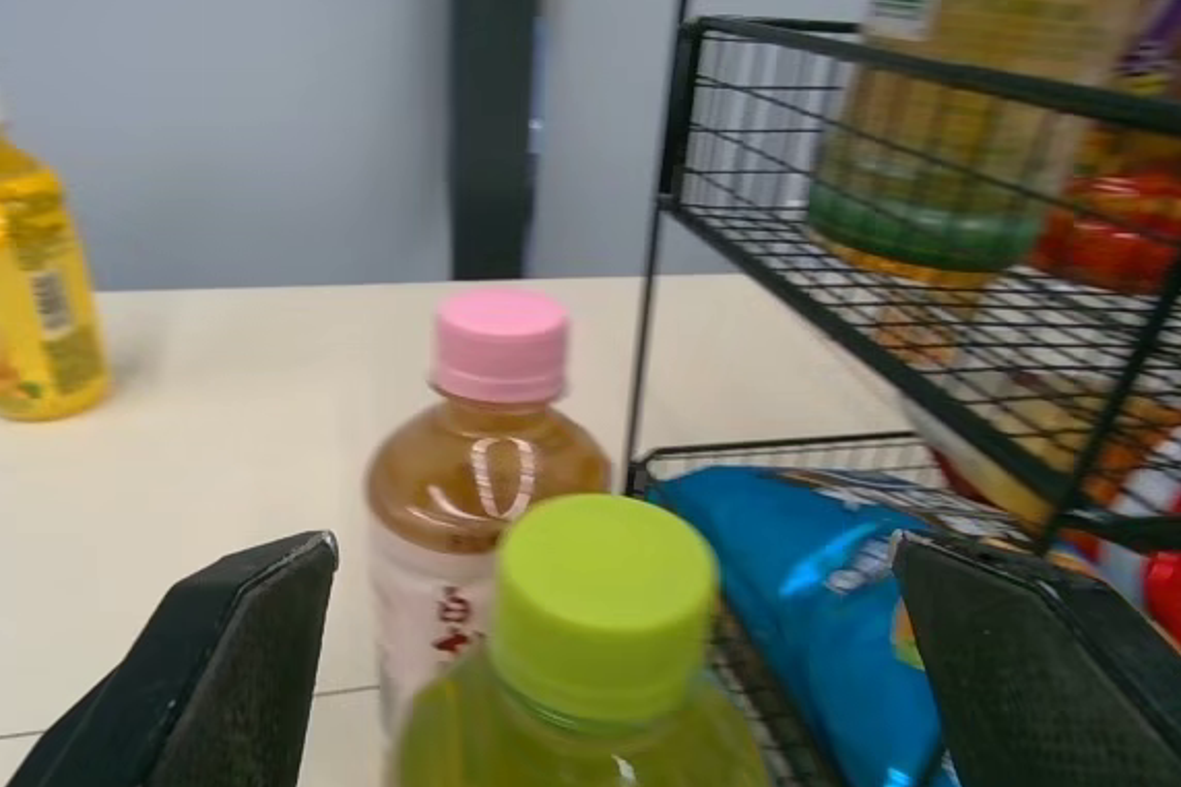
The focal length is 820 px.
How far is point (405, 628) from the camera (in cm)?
19.6
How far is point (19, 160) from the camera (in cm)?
36.7
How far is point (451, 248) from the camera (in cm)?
77.1
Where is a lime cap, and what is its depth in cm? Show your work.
Location: (608, 581)
Edge pixels: (586, 719), (618, 496)
Size in the image = √((618 − 586)² + (719 − 496)²) = 225 px
Real size ≈ 3.1 cm
Distance = focal length × real size ÷ size in the image = 820 × 3.1 ÷ 225 = 11.3 cm
